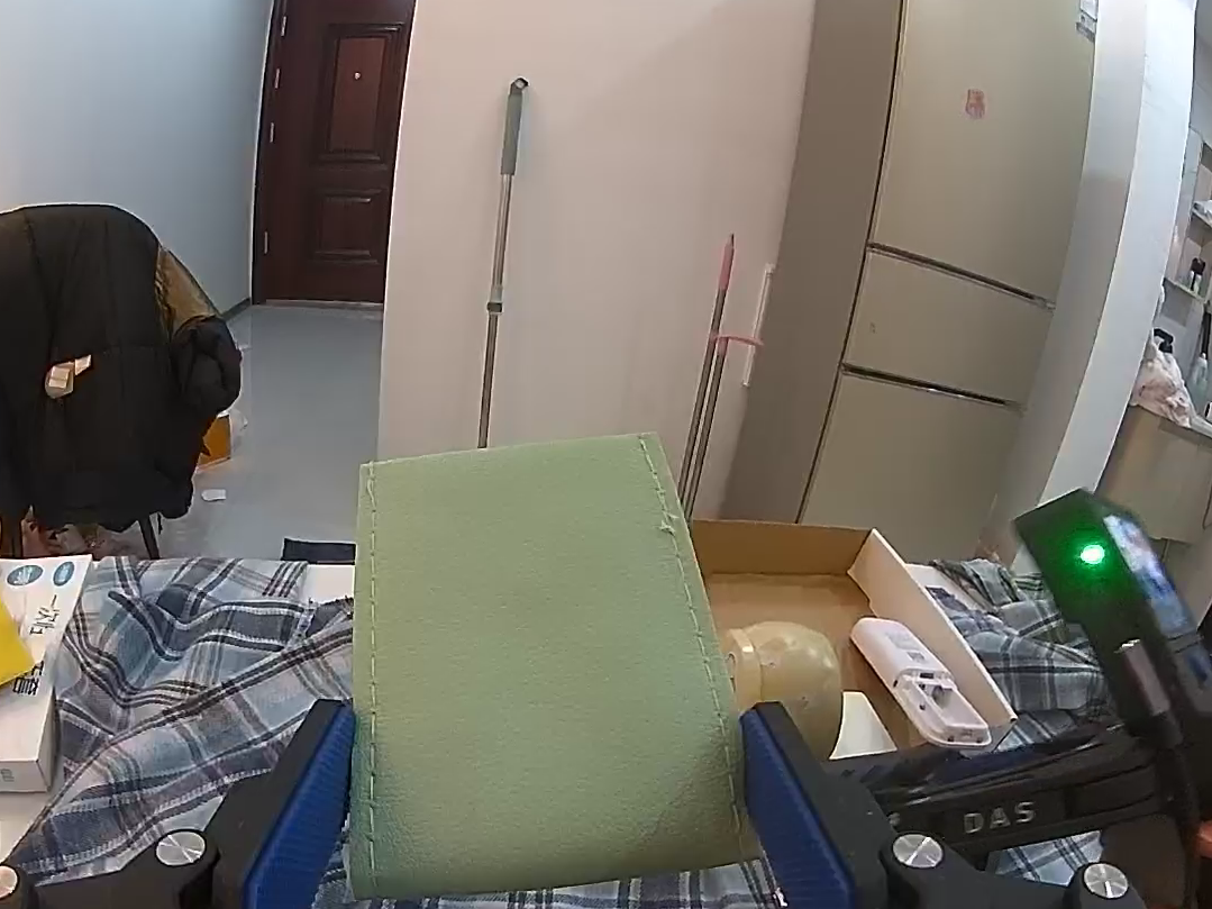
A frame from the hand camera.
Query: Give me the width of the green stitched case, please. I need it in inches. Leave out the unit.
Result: 2.5
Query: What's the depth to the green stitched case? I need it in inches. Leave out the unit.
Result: 4.4
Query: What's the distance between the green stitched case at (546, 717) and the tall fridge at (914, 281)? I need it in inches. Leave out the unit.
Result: 53.1
